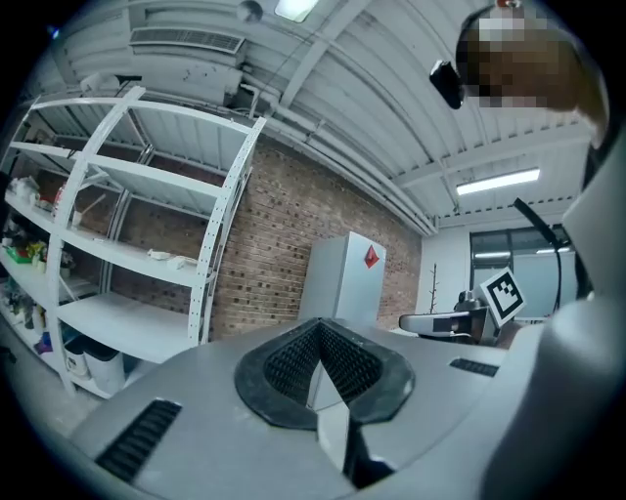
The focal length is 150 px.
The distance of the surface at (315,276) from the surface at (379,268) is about 0.6 meters.
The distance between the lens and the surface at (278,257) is 1.4 meters.
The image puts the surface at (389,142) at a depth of 1.5 meters.
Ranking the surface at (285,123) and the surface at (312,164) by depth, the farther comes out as the surface at (312,164).
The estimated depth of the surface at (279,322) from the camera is 1.4 meters.
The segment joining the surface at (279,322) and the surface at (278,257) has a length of 0.7 meters.
